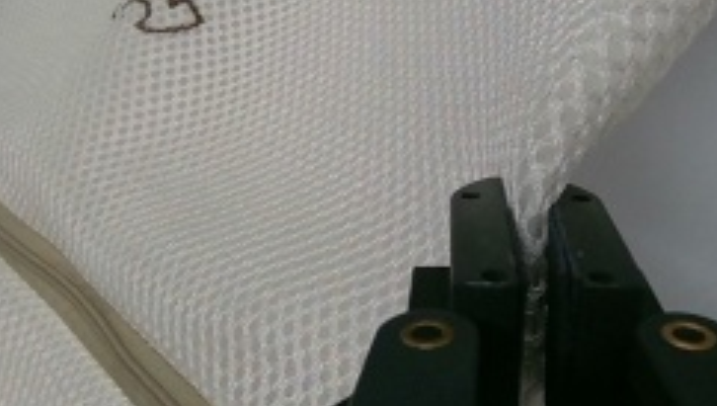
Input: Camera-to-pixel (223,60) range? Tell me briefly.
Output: Looks like 222 millimeters.
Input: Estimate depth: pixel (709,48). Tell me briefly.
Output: Maybe 167 millimeters.
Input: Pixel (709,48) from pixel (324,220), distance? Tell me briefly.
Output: Estimated: 118 millimeters.
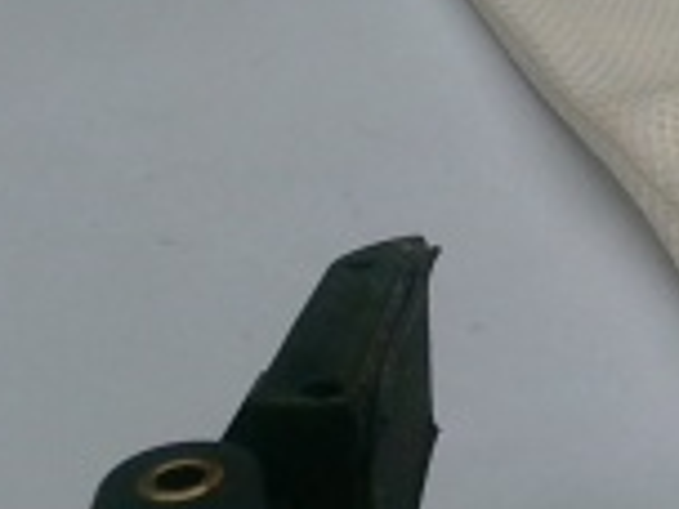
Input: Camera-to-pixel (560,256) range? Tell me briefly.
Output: Looks like 237 millimeters.
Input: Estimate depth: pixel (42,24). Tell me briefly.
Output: Maybe 321 millimeters.
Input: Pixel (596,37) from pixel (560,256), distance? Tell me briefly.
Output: Estimated: 93 millimeters.
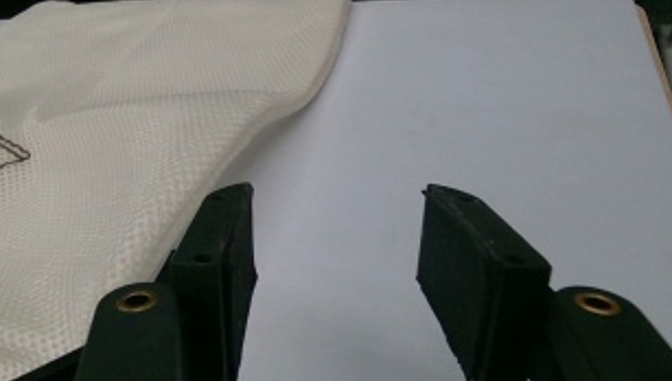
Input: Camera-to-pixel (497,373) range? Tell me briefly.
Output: Looks like 80 millimeters.
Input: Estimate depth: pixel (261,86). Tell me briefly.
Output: Maybe 321 millimeters.
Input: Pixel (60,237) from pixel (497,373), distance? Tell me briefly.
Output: Estimated: 236 millimeters.
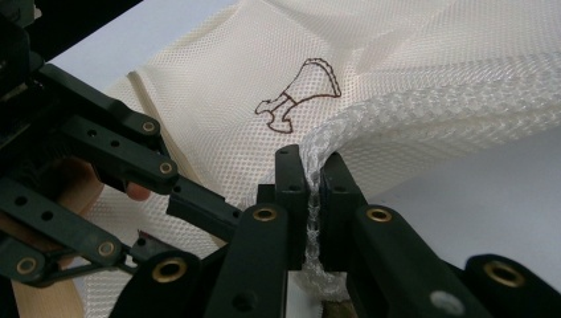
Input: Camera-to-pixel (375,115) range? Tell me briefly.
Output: Looks like 111 millimeters.
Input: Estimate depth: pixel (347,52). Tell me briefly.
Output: Maybe 268 millimeters.
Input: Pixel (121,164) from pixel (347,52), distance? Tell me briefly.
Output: Estimated: 220 millimeters.
